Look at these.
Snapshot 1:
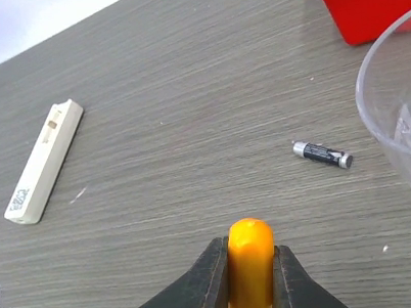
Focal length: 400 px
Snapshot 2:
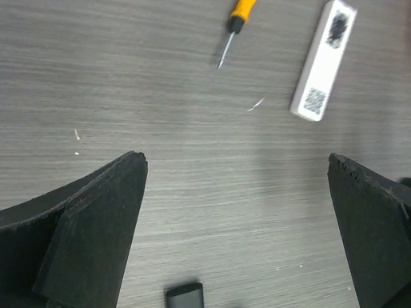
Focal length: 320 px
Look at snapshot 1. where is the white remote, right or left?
left
